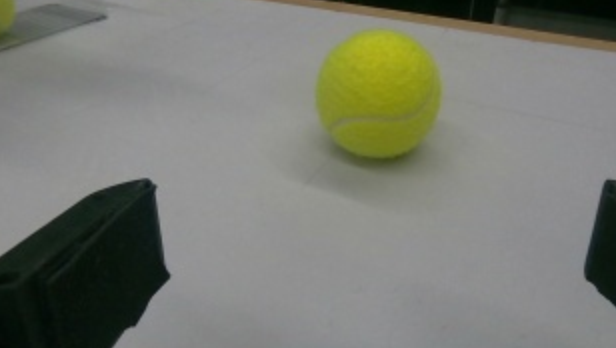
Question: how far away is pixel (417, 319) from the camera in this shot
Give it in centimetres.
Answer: Somewhere near 15.8 cm.

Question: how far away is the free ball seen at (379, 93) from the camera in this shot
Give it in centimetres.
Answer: Somewhere near 20.1 cm.

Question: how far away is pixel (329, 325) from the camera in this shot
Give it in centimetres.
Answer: Somewhere near 15.7 cm.

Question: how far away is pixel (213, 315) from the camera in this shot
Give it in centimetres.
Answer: Somewhere near 16.3 cm.

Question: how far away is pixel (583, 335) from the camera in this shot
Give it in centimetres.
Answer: Somewhere near 14.9 cm.

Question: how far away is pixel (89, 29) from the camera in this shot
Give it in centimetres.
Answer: Somewhere near 43.1 cm.

